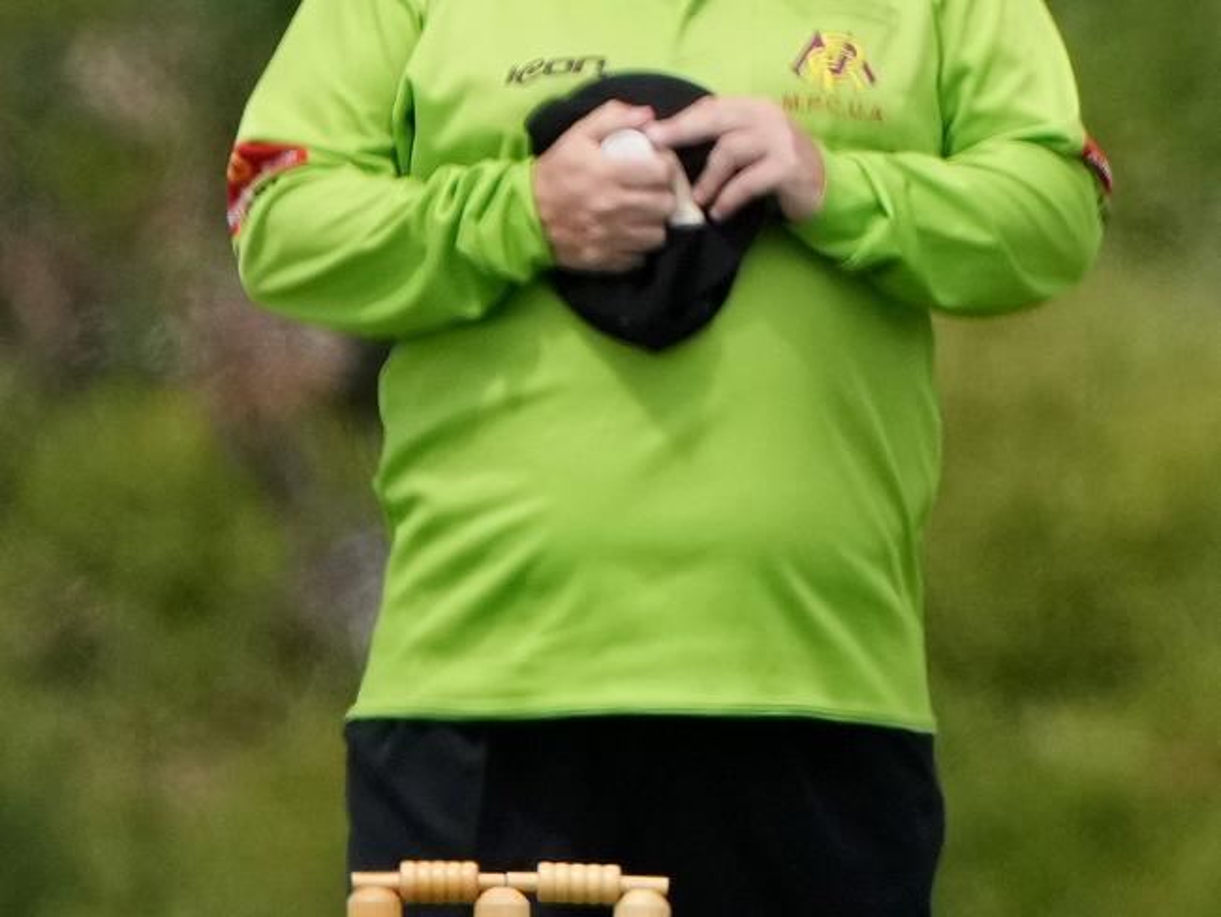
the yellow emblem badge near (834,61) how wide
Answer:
The real-world width of the yellow emblem badge near (834,61) is close to 6 cm.
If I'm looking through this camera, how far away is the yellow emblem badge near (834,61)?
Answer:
From the viewpoint of this photo, the yellow emblem badge near (834,61) is 316 cm away.
